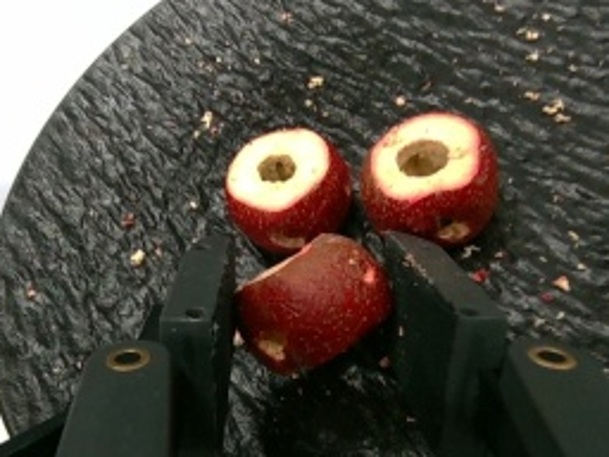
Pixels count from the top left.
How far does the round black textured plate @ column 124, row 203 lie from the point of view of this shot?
Somewhere near 162 millimeters.
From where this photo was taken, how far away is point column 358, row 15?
Depth: 171 millimeters.
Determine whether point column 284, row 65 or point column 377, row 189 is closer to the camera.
The nearer one is point column 377, row 189.
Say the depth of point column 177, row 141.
It's 171 millimeters away.
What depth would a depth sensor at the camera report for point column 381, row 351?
Roughly 105 millimeters from the viewpoint.
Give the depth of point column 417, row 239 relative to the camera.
Point column 417, row 239 sits about 105 millimeters away.
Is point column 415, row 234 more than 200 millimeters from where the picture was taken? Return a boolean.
False
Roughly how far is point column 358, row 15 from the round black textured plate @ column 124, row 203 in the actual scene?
Around 96 millimeters.
